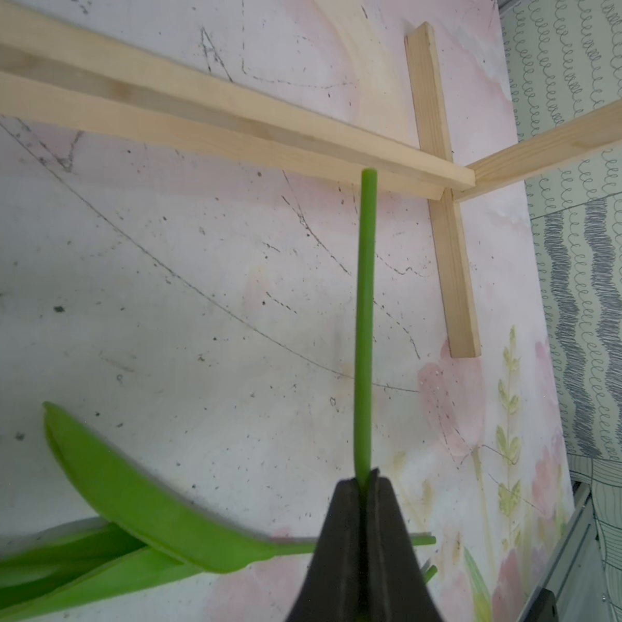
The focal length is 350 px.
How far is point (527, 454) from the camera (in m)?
0.39
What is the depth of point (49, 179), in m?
0.13
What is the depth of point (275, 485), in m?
0.18
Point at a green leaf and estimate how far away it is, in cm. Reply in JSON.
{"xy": [128, 499], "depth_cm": 12.7}
